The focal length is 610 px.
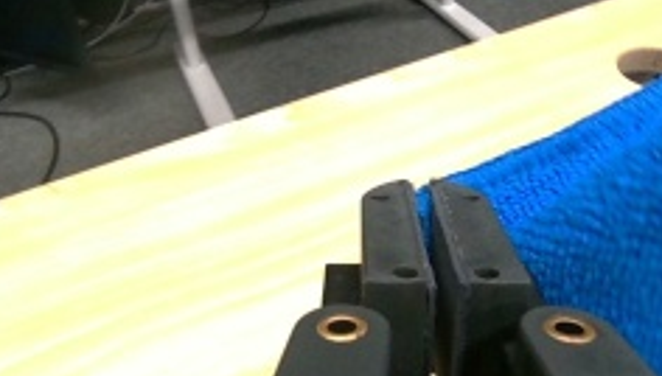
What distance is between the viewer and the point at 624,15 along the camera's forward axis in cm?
42.0

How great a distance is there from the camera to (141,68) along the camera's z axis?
1.63m

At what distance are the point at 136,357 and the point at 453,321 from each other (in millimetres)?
197

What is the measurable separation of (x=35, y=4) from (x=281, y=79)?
56.2 cm

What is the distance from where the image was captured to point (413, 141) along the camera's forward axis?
334mm

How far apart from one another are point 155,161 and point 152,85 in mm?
1303

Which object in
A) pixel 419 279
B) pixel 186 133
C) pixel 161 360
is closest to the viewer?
pixel 419 279

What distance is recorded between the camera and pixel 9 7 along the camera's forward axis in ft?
4.46

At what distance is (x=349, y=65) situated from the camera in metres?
1.57

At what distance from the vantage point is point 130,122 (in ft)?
4.79

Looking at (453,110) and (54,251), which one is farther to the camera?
(453,110)

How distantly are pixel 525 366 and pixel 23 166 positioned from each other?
146.7cm

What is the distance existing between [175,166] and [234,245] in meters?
0.07

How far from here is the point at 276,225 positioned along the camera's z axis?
294 millimetres

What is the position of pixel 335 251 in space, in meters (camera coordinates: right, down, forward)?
(0.002, 0.029, 0.280)

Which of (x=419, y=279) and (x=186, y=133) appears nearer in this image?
(x=419, y=279)

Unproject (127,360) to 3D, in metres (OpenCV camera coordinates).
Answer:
(-0.081, 0.069, 0.245)

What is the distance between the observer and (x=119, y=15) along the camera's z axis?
1.69 metres

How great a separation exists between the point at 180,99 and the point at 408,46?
60.4 centimetres

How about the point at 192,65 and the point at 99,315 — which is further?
the point at 192,65

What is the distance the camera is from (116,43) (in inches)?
68.55

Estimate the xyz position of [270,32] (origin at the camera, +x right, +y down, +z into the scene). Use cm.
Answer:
(-16.6, -43.5, 172.3)

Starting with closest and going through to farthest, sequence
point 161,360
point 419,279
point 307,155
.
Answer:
point 419,279, point 161,360, point 307,155
